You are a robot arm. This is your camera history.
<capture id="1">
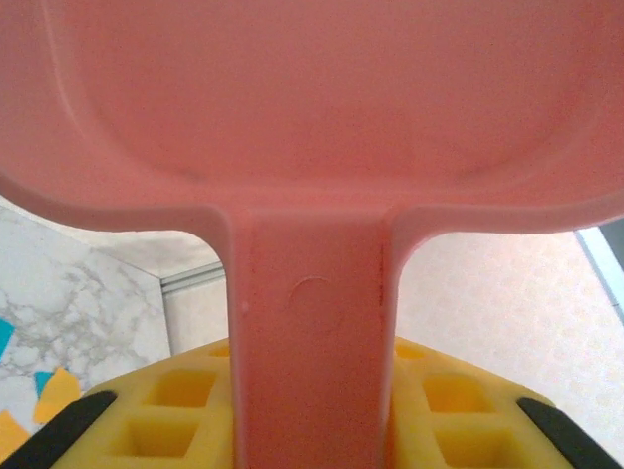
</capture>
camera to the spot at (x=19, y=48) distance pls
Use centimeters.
About 8.2 centimetres.

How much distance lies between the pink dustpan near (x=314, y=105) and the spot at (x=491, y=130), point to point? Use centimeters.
About 4.0 centimetres.

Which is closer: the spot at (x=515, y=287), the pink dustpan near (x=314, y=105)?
The pink dustpan near (x=314, y=105).

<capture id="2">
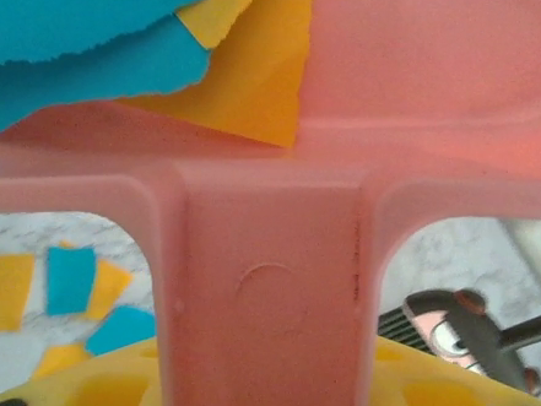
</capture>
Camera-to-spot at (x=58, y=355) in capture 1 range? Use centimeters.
About 51.2 centimetres.

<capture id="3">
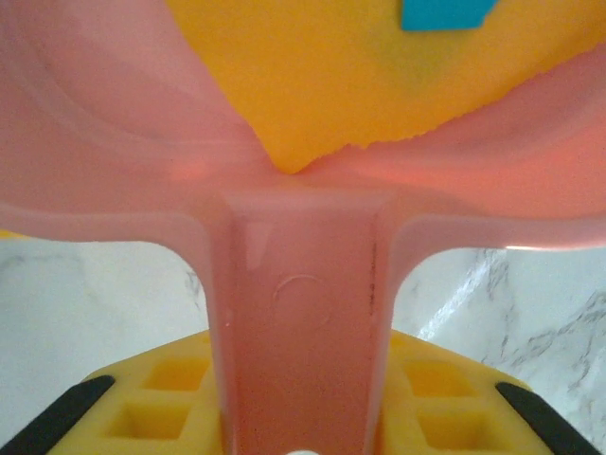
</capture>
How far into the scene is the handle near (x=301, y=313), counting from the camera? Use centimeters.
About 6.0 centimetres.

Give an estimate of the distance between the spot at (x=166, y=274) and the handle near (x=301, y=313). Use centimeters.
About 15.5 centimetres.

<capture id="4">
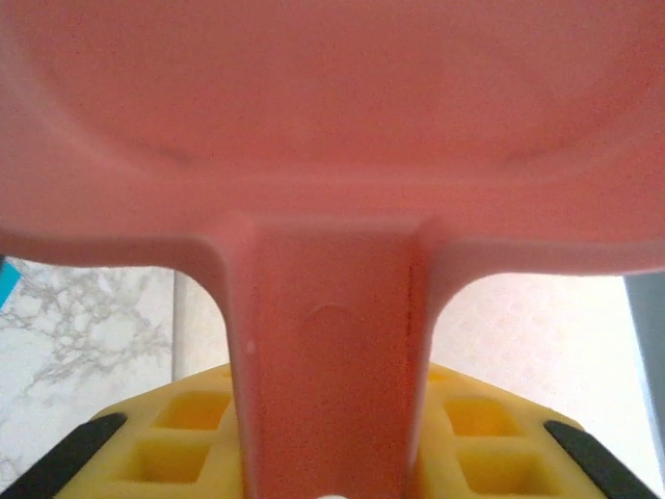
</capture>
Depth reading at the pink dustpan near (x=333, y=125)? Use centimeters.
About 7.8 centimetres.

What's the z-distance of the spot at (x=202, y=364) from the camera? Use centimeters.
About 82.4 centimetres.

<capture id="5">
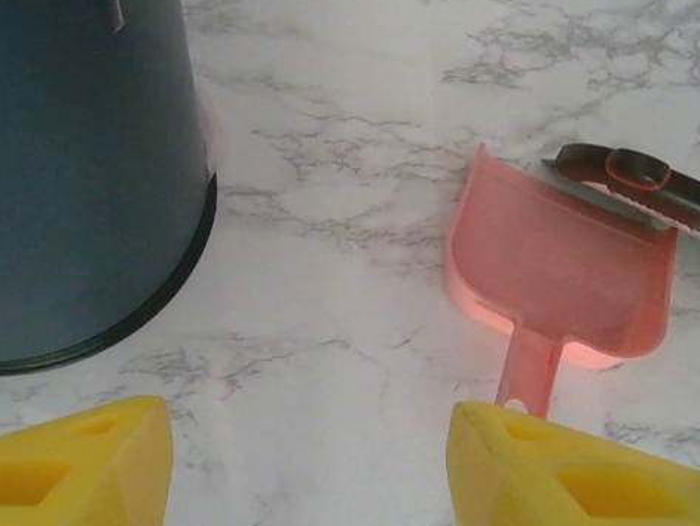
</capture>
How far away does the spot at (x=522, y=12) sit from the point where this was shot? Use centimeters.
About 49.3 centimetres.

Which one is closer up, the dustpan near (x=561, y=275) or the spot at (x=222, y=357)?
The spot at (x=222, y=357).

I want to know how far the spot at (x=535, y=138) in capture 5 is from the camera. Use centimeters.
About 43.7 centimetres.

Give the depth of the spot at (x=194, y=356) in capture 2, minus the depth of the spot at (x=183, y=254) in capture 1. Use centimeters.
-74.0 centimetres.

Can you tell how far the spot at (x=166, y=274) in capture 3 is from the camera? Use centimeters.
About 19.7 centimetres.

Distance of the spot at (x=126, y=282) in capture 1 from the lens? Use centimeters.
About 74.1 centimetres.

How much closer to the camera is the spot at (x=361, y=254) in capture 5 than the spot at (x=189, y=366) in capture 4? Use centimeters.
44.6 centimetres.

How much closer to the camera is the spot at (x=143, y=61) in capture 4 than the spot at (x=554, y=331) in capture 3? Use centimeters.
13.0 centimetres.

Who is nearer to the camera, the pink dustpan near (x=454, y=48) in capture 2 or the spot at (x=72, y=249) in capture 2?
The pink dustpan near (x=454, y=48) in capture 2.

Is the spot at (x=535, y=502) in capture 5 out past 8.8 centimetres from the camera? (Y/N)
N.

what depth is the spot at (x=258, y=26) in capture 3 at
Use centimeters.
About 7.3 centimetres.

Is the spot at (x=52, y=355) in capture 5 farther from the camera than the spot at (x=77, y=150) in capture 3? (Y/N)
Y.

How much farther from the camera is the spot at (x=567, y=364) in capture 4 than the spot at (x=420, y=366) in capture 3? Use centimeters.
74.3 centimetres.

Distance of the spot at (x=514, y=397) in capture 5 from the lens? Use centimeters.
About 33.5 centimetres.

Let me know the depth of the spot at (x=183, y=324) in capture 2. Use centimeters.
About 6.3 centimetres.

